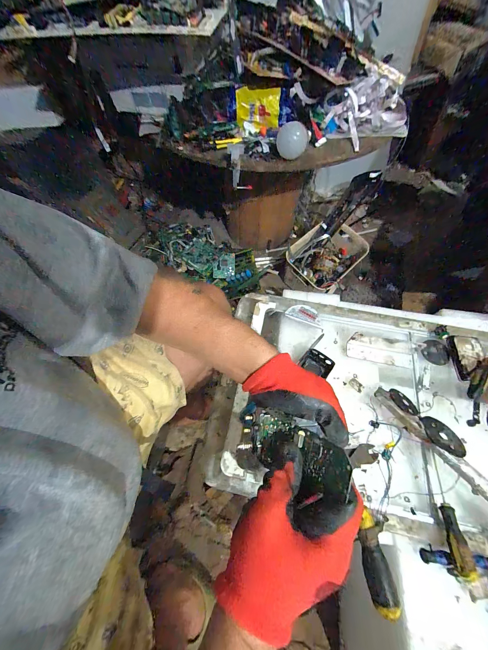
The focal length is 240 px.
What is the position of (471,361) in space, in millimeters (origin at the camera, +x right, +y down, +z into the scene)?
(448, 72, 480)

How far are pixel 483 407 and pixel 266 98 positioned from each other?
77.1 cm

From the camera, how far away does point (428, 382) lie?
48.2 cm

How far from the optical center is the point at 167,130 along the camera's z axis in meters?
0.562

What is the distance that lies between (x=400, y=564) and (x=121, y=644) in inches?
15.19

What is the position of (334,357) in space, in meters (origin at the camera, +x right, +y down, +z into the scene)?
(0.190, 0.067, 0.512)

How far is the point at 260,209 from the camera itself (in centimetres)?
87.3

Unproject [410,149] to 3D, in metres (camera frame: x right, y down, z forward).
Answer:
(0.929, -0.976, 1.360)

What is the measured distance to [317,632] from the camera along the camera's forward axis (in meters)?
0.511

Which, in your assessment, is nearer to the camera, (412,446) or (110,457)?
(110,457)

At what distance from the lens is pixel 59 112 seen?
79.3cm

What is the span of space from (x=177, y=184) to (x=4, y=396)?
108.4 centimetres

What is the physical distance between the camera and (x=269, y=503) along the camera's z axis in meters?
0.199

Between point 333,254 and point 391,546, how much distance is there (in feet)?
2.825

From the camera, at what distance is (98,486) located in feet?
0.844

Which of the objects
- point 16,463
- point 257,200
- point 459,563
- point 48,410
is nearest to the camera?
point 16,463

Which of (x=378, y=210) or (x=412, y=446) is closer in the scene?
(x=412, y=446)

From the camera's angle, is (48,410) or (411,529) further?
(411,529)

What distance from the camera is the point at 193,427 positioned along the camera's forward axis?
0.731 metres

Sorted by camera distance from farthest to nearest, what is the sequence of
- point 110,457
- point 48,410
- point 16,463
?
point 110,457, point 48,410, point 16,463

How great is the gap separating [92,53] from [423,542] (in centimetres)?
111.7

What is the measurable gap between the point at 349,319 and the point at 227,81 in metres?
0.583

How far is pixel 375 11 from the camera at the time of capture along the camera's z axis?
27.96 inches
